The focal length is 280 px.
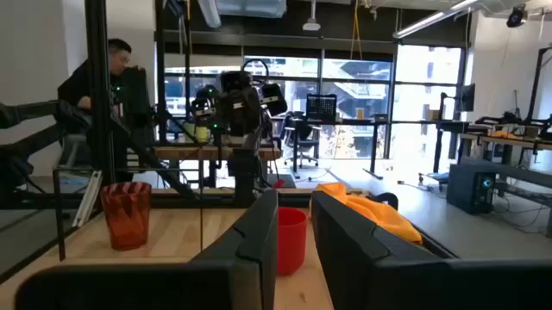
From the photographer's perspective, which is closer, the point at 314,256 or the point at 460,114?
the point at 314,256

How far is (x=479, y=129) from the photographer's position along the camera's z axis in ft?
10.922

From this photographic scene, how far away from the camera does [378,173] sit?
15.491ft

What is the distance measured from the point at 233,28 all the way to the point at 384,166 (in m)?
3.407

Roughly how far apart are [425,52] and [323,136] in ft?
7.038

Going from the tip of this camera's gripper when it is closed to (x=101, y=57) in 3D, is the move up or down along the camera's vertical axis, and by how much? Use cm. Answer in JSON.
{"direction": "up", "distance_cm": 24.9}

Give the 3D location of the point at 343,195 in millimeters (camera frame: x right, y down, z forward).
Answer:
(180, 107, 739)

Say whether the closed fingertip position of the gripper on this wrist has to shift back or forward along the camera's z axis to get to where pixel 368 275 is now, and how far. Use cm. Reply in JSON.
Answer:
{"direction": "back", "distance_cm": 4.6}

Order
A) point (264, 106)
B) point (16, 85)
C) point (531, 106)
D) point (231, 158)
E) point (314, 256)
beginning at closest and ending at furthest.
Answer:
point (314, 256) → point (264, 106) → point (231, 158) → point (16, 85) → point (531, 106)

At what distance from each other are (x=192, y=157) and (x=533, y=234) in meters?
3.230

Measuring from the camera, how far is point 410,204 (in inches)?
136.69

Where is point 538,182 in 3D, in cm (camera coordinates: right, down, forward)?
(264.4, 28.9, 279.4)

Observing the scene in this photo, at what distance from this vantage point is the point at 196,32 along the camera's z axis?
4538mm

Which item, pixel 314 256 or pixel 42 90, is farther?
pixel 42 90

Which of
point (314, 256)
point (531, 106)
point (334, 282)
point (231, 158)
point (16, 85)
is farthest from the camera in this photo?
point (531, 106)

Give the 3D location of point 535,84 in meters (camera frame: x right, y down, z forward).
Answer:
(3.774, -1.008, 4.041)

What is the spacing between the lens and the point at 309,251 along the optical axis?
54.6 cm

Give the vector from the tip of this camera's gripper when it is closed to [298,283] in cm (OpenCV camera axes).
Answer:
(2.7, 18.6, 33.3)

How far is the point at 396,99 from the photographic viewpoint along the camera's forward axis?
15.387 feet

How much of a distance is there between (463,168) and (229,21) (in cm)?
396.5

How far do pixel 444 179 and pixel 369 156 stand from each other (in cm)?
119.1

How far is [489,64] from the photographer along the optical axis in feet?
13.680

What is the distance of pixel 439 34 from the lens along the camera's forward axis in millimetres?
4470

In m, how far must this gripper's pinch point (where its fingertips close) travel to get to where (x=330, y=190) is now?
0.621

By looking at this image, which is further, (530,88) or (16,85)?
(530,88)

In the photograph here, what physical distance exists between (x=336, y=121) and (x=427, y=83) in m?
1.724

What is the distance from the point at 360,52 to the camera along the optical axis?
458.9 centimetres
